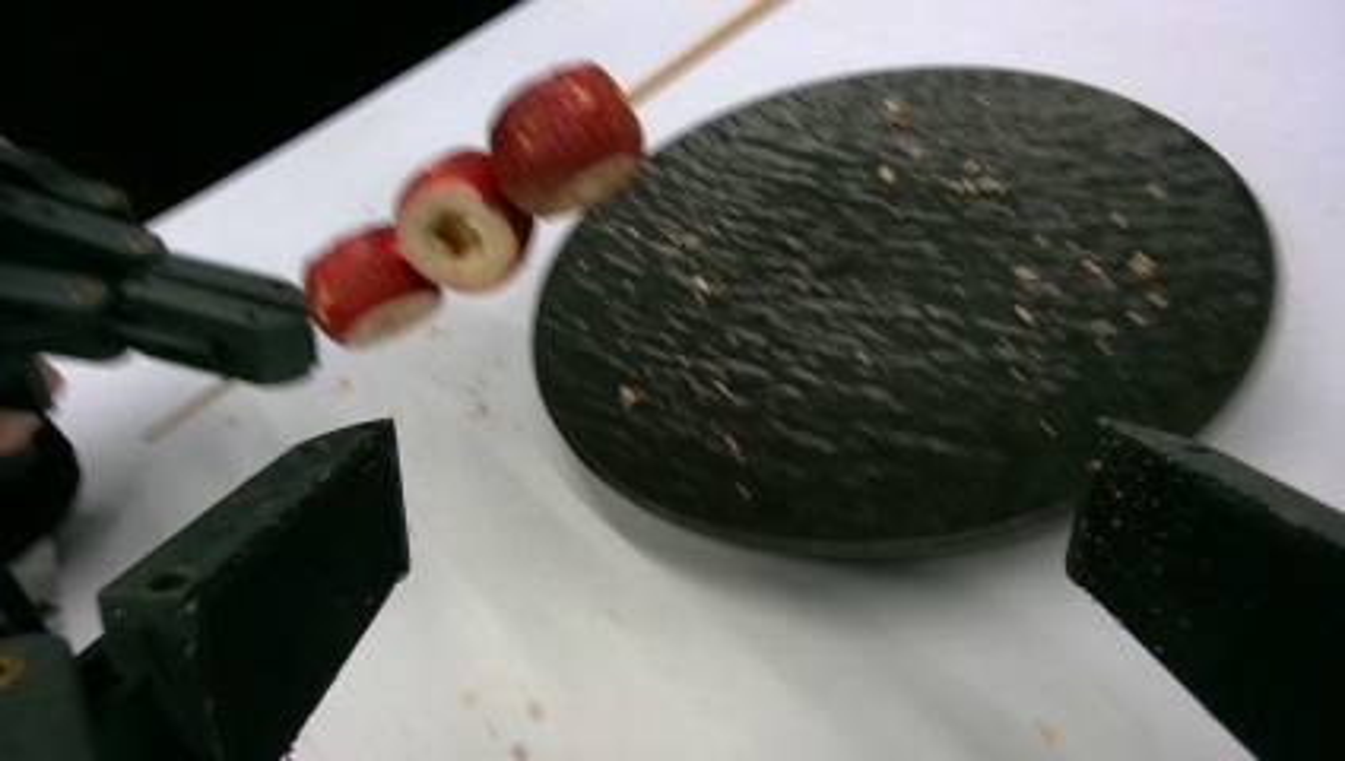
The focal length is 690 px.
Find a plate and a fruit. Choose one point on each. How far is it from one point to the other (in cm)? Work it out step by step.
Plate: at (950, 267), depth ≈ 21.2 cm
Fruit: at (461, 220), depth ≈ 14.7 cm
Gap across the image ≈ 13.1 cm
Depth gap = 21.2 − 14.7 = 6.5 cm
Distance = √(gap across the image² + depth gap²) = √(13.1² + 6.5²) = 14.6 cm
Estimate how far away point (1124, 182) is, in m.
0.204
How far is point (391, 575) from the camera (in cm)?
8.5
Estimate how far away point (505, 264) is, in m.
0.151
